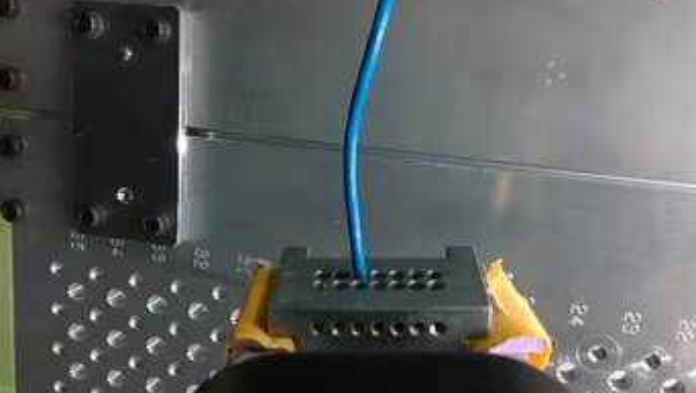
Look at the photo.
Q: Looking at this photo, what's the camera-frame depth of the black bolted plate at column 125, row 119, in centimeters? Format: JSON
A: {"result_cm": 26}
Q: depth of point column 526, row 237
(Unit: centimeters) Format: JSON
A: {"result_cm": 24}
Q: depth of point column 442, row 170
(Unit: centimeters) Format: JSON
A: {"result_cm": 24}
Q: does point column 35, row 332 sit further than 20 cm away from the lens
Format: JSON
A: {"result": true}
